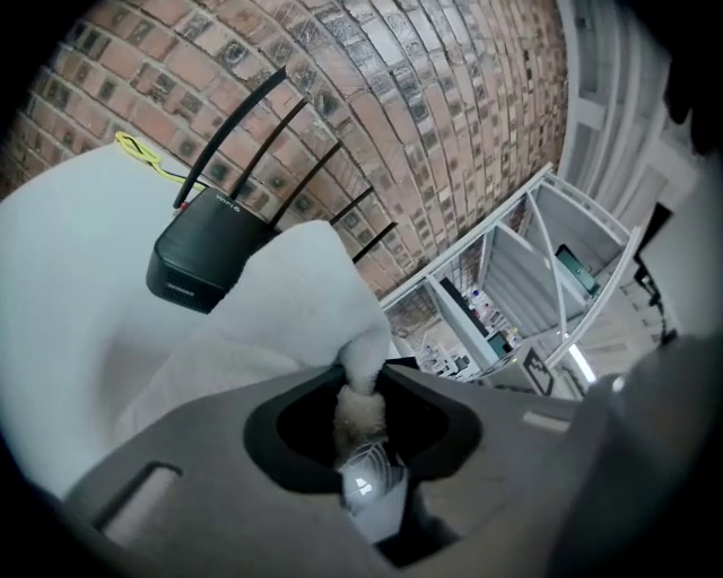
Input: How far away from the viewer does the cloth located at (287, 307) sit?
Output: 9.6 centimetres
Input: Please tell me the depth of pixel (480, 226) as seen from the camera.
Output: 65.0 centimetres
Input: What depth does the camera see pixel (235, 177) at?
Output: 26.4 centimetres
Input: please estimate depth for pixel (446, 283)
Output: 70.1 centimetres
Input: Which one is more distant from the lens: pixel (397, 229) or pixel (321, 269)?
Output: pixel (397, 229)
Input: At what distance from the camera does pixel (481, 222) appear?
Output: 65.0 centimetres
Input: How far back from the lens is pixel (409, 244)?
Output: 62.6 centimetres
